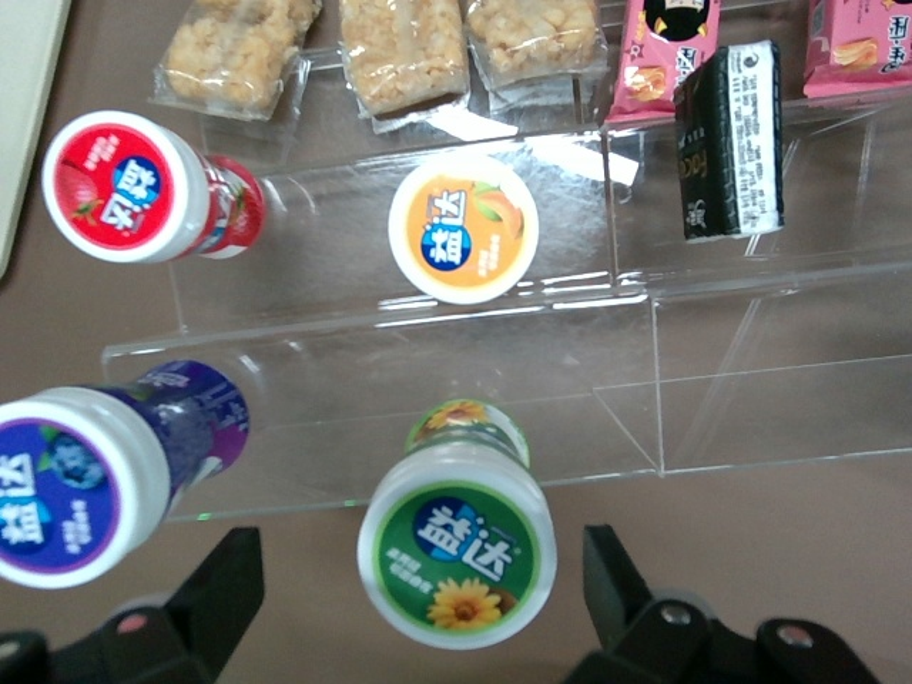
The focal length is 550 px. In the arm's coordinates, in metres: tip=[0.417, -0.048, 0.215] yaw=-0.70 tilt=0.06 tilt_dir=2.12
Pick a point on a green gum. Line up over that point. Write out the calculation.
Green gum: at (456, 545)
Spot straight below the gripper: (427, 531)
Error right in the picture ~ 0.009 m
Error up in the picture ~ 0.000 m
Picture right, in the arm's axes = (cos(yaw), sin(yaw)) = (cos(-0.70), sin(-0.70)) = (0.765, -0.644)
Picture up, in the arm's axes = (-sin(yaw), cos(yaw)) = (0.644, 0.765)
Move = error right * picture right + error up * picture up = 0.009 * (0.765, -0.644) + 0.000 * (0.644, 0.765) = (0.007, -0.006) m
Target = tip + move = (0.417, -0.048) + (0.007, -0.006) = (0.424, -0.054) m
Length of the move = sqrt(0.007**2 + (-0.006)**2) = 0.009 m
Lined up before the move (within 0.02 m)? 0.009 < 0.02, so yes
